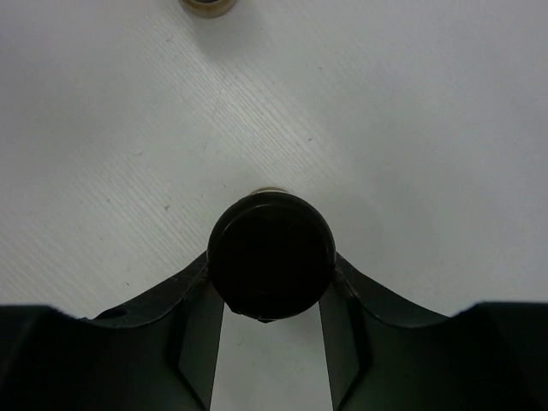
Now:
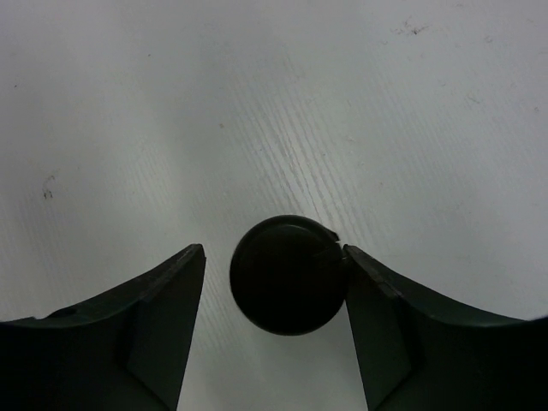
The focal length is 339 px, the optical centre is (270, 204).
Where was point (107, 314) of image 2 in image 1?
on the gripper
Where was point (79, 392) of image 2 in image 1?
on the gripper
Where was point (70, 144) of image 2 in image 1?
out of view
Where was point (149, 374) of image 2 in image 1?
on the gripper
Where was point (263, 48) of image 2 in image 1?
out of view
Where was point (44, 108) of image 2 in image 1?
out of view
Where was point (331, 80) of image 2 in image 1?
out of view
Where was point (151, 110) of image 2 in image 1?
out of view
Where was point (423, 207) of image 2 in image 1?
out of view
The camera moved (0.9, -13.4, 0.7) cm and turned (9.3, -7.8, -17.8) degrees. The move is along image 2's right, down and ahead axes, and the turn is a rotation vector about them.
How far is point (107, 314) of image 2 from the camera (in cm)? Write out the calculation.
Same point in image 1: it moves with the camera, so can't triangulate
Depth ≈ 7.3 cm
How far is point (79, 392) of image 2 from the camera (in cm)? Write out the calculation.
Same point in image 1: it moves with the camera, so can't triangulate
Depth ≈ 6.2 cm
